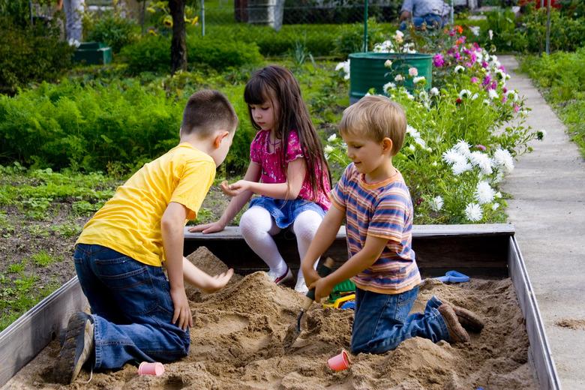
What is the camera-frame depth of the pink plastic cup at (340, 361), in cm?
270.1
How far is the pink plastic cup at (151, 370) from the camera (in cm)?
277.3
